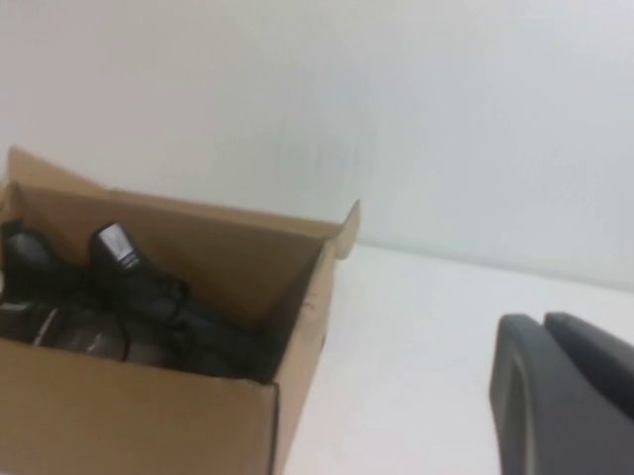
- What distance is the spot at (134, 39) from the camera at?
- I'd say 0.742 metres.
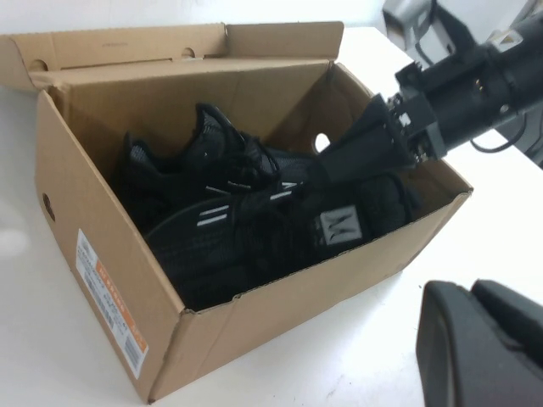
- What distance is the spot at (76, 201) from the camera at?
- I'd say 0.375 metres.
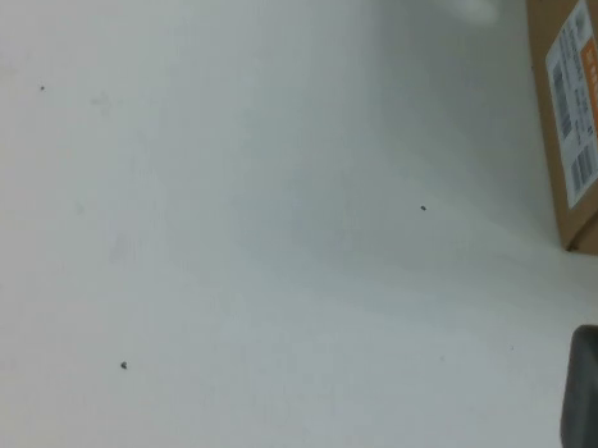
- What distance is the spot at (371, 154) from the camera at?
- I'd say 0.420 metres.
